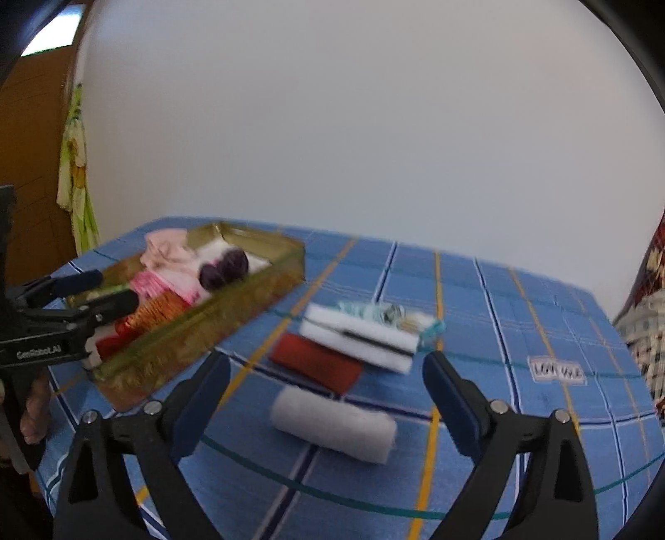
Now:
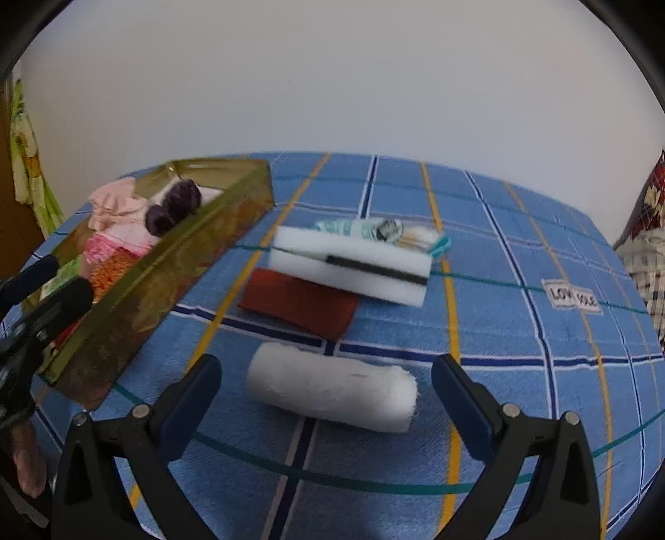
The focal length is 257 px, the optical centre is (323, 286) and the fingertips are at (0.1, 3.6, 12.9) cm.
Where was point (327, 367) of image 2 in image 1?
[332, 406]
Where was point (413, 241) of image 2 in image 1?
[412, 324]
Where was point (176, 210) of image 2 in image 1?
[228, 273]
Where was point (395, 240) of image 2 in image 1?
[398, 322]
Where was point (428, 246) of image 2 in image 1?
[424, 329]
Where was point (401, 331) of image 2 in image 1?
[392, 393]
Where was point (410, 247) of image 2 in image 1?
[408, 329]
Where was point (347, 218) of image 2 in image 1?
[363, 301]
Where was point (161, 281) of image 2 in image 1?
[207, 326]
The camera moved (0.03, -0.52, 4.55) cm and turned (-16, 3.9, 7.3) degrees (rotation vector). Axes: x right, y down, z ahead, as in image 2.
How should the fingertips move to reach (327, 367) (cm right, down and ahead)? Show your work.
Same point in image 1: (332, 406)
Lens distortion: too large to triangulate
Estimated depth ≈ 10.8 cm
Right of the camera = (x − centre x) × depth ÷ focal length = (327 − 323) × 10.8 ÷ 257 = 0.2 cm
Down from the camera = (y − centre y) × depth ÷ focal length = (367 − 286) × 10.8 ÷ 257 = 3.4 cm
From the fingertips = (right, down, depth) − fingertips = (0.2, 3.4, 10.8) − (0.1, 3.6, 12.9) = (0.1, -0.2, -2.1) cm
Would closing now pinch that exact spot? yes
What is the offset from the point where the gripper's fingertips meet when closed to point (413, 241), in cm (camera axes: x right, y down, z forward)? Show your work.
Same point in image 1: (412, 324)
Lens distortion: small
Without the rotation = (412, 324) rotated by (16, -3.9, -7.3) degrees = (393, 242)
Disparity in x = 393 − 413 = -20 px
Pixels from centre = 393 − 323 = 70 px
Depth = (focal length × move right − pixels from centre × move ahead) ÷ disparity = (257 × 0.03 − 70 × 4.55) ÷ (-20) = (7.71 − 318.5) ÷ (-20) = -310.79 ÷ (-20) = 15.5 cm
Right of the camera ≈ 5.7 cm
Down from the camera ≈ -2.9 cm
From the fingertips = (right, down, depth) − fingertips = (5.7, -2.9, 15.5) − (0.1, 3.6, 12.9) = (5.6, -6.5, 2.6) cm
Would closing now pinch that exact spot? no
